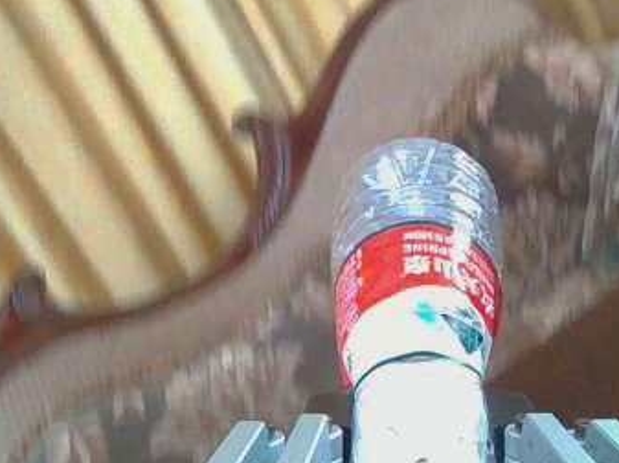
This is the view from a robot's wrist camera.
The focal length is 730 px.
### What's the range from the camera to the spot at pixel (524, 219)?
around 4.7 feet

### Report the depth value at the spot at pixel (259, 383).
around 4.4 feet

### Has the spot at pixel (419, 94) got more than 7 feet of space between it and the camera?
nope

